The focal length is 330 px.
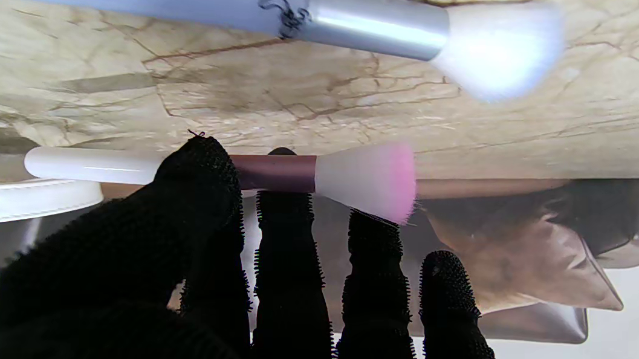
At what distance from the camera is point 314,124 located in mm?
216

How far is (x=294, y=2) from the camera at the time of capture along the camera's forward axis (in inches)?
3.17

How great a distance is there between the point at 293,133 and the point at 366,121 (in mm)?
54

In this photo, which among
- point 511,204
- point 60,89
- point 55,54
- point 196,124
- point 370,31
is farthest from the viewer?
point 511,204

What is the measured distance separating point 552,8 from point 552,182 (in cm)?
44.7

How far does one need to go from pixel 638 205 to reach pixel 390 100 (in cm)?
48.3

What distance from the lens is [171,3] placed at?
7.8 centimetres

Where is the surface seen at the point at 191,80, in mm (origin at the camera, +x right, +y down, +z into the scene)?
(-57, -44, 146)

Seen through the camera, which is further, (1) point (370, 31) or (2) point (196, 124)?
(2) point (196, 124)

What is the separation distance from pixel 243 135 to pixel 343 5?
0.545 feet

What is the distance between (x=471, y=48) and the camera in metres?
0.097

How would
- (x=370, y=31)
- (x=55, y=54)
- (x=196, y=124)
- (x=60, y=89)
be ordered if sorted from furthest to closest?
(x=196, y=124) > (x=60, y=89) > (x=55, y=54) > (x=370, y=31)

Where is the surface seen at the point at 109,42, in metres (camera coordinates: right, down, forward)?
(-0.074, -0.049, 0.114)

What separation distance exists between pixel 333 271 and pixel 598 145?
321 mm

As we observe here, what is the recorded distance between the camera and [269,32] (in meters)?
0.086

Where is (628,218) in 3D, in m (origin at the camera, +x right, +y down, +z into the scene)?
(0.407, 0.052, 0.450)

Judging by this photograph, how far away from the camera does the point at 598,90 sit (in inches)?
6.34

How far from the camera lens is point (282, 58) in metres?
0.129

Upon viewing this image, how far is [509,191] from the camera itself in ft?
1.540

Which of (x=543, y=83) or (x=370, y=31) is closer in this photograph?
(x=370, y=31)

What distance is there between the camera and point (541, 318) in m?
0.433

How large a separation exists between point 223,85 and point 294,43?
50 millimetres
